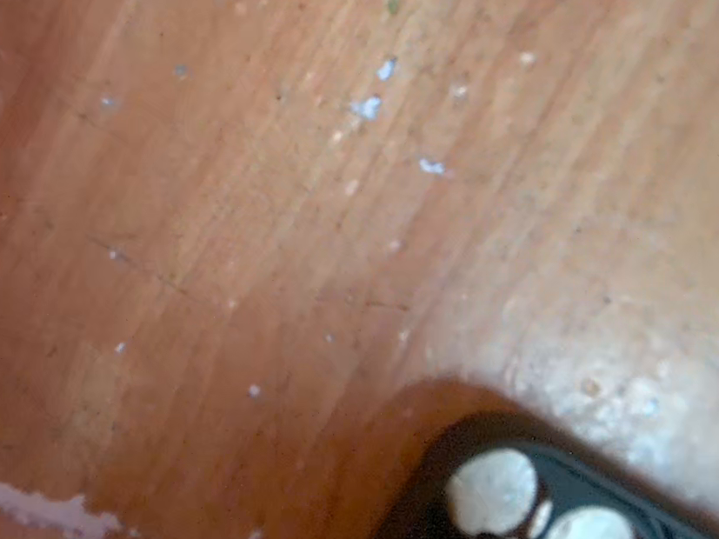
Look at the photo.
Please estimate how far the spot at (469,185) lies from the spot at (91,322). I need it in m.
0.07 metres
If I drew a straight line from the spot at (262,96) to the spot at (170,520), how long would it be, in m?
0.07 metres
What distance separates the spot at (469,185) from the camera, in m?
0.11 metres
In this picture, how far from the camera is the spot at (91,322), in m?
0.10 metres
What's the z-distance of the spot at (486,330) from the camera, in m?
0.11 metres
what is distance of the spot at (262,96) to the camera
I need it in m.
0.10 metres
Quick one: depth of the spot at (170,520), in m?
0.11 metres
